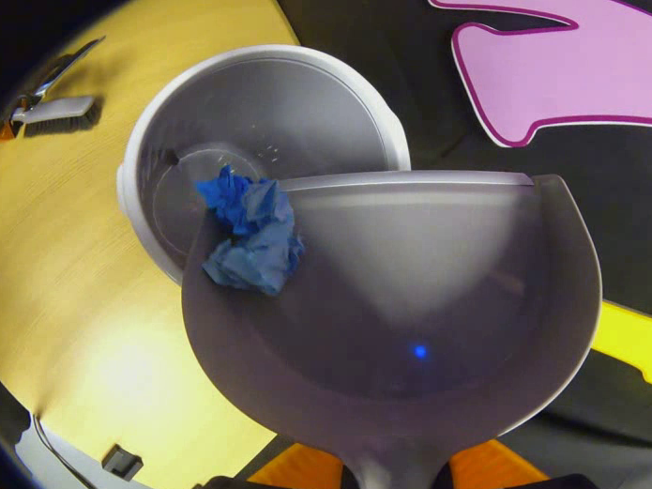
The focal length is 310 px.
nearer the camera? the dustpan located at [392, 315] or the point at [141, 260]
Tell me briefly. -> The dustpan located at [392, 315], by the look of it.
Please tell me the depth of the point at [374, 298] as seen from the camera. Tell me briefly. -> Around 5.8 inches.
Between the point at [217, 258] and the point at [561, 437], what's closest to the camera? Tell me briefly. -> Looks like the point at [217, 258].
Determine whether the point at [209, 255] is positioned at a distance of less than 11 inches from the camera. -> Yes.
Distance of the point at [550, 210] from the lens? Tell me briefly. -> It's about 5.0 inches away.
What's the camera depth reading for the point at [339, 245]? Tell me briefly. -> Roughly 6.2 inches from the viewpoint.
